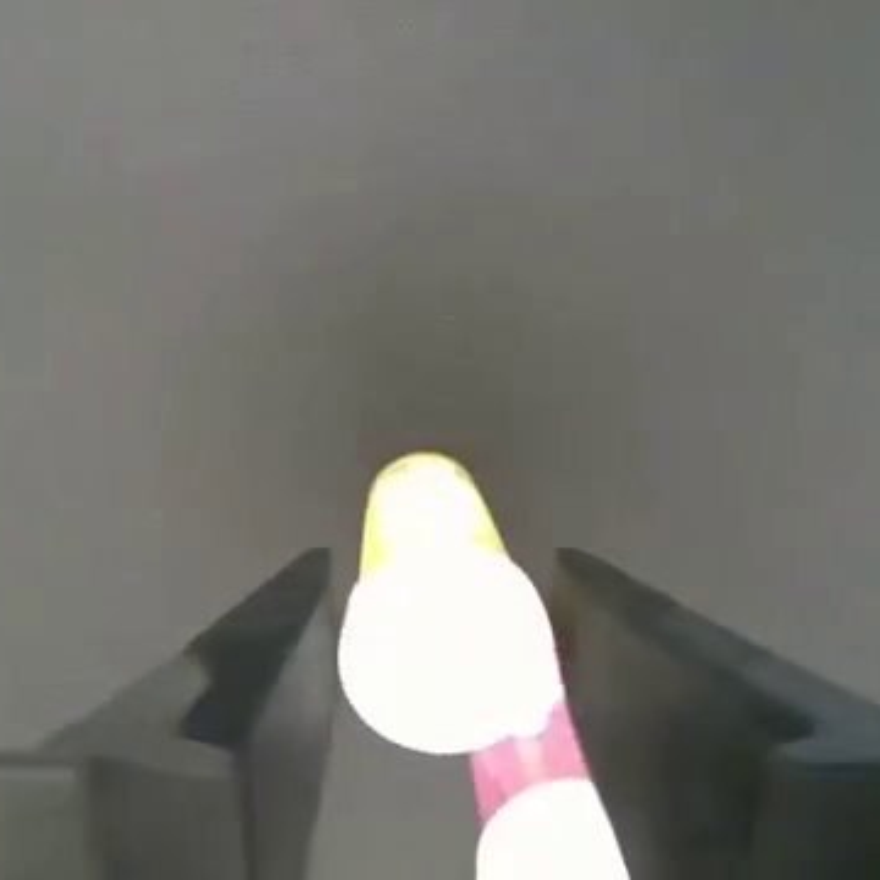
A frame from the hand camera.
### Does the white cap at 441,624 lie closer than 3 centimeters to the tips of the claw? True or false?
true

